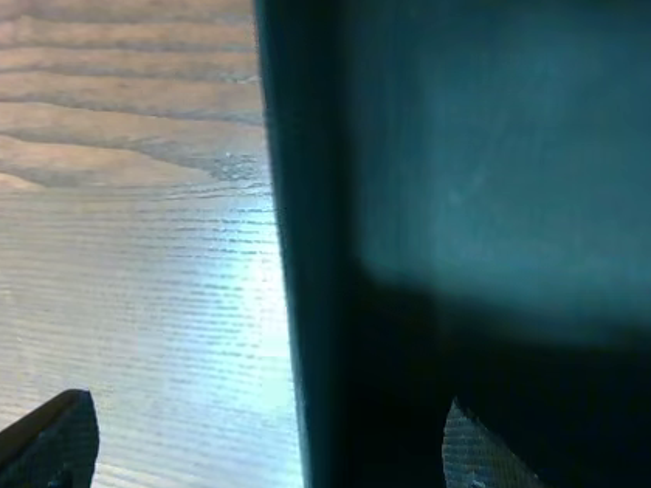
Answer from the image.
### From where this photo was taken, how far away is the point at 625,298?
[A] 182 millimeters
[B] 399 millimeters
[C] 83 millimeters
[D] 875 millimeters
[A]

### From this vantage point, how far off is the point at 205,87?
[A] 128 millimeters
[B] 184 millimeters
[B]

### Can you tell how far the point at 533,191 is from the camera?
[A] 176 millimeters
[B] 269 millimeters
[A]

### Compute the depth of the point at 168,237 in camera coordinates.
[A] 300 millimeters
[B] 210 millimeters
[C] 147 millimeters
[B]

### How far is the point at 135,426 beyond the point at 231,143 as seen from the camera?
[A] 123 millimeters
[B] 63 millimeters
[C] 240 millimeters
[B]

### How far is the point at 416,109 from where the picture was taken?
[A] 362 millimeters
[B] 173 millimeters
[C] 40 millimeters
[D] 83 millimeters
[B]

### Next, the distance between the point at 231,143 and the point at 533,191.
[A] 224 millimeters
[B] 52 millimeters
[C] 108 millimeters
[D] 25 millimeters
[C]

